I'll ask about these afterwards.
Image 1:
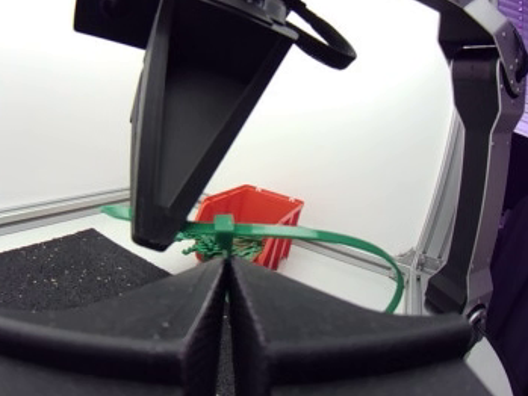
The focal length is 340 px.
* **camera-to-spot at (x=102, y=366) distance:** 4 cm.
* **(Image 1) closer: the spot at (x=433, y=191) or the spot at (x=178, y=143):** The spot at (x=178, y=143).
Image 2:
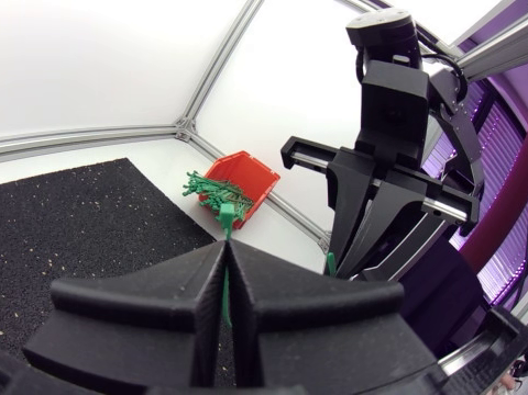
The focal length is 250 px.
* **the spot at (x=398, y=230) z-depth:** 16 cm.
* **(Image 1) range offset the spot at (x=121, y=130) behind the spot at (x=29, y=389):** 74 cm.
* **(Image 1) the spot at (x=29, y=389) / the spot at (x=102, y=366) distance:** 1 cm.
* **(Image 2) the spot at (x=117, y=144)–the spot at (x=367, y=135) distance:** 66 cm.
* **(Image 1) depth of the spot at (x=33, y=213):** 56 cm.
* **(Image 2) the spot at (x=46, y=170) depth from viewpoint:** 36 cm.
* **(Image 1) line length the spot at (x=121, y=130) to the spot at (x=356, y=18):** 63 cm.
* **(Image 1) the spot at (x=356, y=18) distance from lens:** 71 cm.
